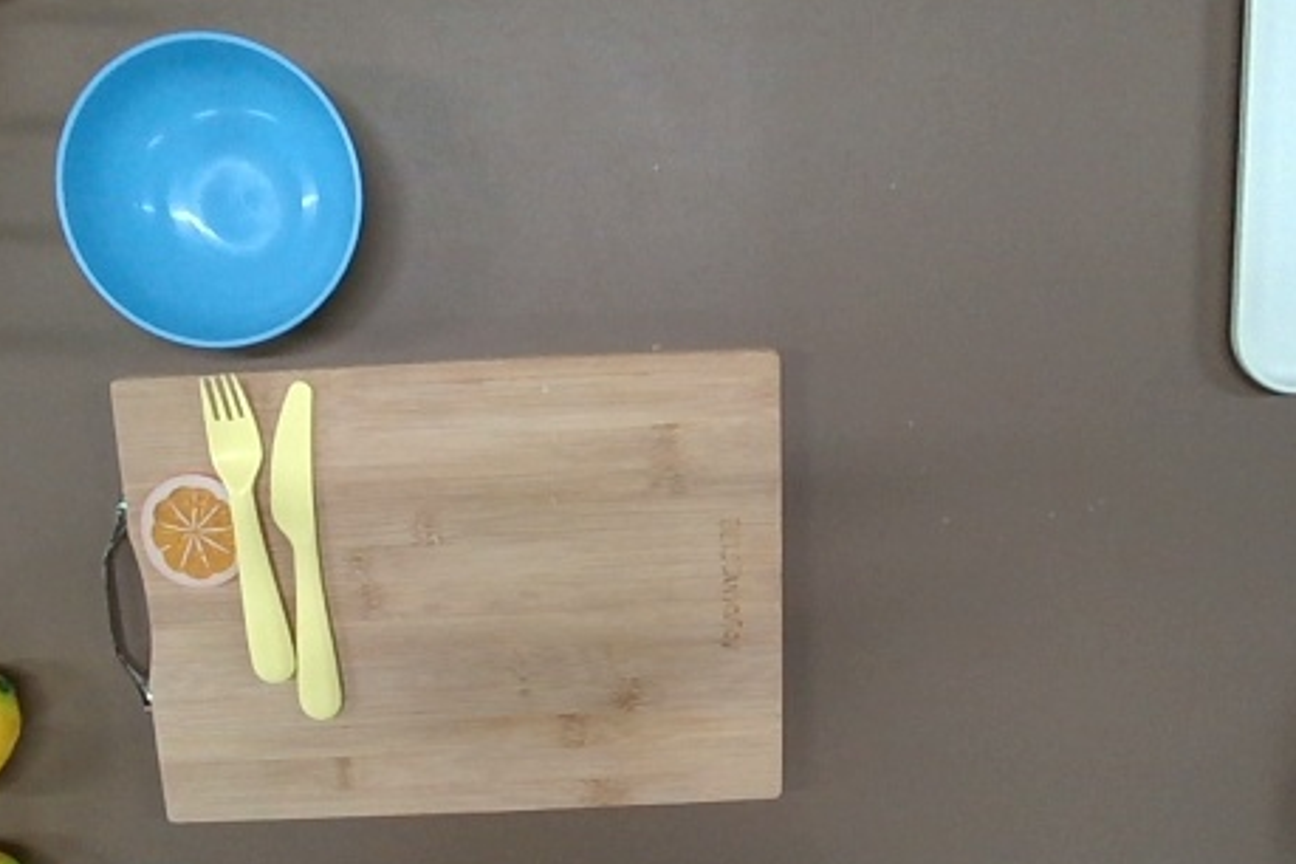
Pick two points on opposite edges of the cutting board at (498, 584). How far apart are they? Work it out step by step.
Real size ≈ 32.2 cm
Edge pixels: (146, 597), (781, 575)
Size in the image = sqrt((781 - 146)^2 + (597 - 575)^2) = 635 px
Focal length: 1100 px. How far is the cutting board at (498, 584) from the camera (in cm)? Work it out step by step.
Distance = focal length * real size / size in the image = 1100 * 32.2 / 635 = 55.8 cm
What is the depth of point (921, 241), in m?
0.536
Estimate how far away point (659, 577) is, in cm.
55.4
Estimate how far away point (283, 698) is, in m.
0.566
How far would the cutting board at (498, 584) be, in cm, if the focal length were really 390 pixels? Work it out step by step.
Distance = focal length * real size / size in the image = 390 * 32.2 / 635 = 19.8 cm
